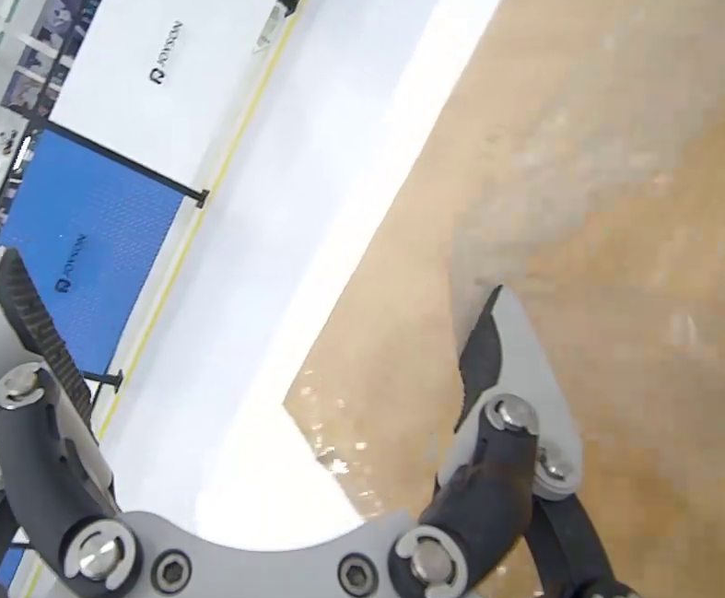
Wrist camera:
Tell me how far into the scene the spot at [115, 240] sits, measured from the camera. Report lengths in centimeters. 254.4cm
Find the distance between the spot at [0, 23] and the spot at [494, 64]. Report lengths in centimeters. 933.2cm
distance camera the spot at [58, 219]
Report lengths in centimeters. 229.3cm
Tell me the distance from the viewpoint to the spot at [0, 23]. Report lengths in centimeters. 587.9cm
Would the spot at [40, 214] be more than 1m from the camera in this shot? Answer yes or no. Yes
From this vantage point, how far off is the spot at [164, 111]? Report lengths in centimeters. 246.5cm
